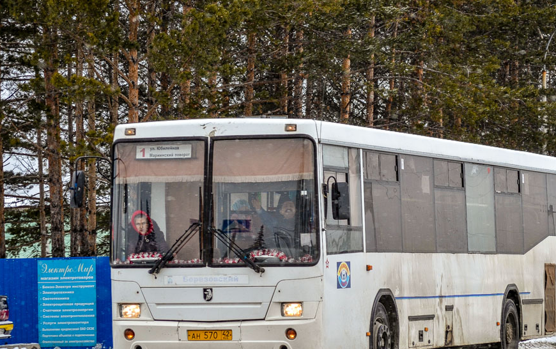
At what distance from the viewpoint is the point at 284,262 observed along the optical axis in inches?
509

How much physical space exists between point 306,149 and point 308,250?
1167mm

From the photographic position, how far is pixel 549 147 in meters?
32.6

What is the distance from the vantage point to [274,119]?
13422 mm

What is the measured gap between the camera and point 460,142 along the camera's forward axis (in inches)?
673

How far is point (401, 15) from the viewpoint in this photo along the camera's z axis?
28.7 metres

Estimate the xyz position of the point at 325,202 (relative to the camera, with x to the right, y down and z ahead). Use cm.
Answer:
(54, 32, 1317)

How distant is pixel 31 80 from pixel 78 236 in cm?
1560

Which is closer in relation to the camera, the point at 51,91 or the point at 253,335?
the point at 253,335

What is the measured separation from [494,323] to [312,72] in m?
11.9

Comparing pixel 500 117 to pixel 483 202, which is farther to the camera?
pixel 500 117

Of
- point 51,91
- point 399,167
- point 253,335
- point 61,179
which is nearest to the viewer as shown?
point 253,335

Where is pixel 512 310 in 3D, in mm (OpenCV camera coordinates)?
(3807, 2212, 18664)

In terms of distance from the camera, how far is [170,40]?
2301 cm

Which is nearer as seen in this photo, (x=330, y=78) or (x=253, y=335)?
(x=253, y=335)

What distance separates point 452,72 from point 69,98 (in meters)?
11.3

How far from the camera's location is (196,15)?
23.3 meters

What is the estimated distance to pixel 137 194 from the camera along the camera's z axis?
13.4m

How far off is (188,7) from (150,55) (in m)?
3.65

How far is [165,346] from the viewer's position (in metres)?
13.0

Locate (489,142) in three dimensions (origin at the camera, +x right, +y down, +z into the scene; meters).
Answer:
(6.07, -0.91, 33.18)

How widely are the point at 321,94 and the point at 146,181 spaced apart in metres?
20.9

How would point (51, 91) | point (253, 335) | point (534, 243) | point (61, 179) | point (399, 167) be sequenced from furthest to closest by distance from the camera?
1. point (61, 179)
2. point (51, 91)
3. point (534, 243)
4. point (399, 167)
5. point (253, 335)
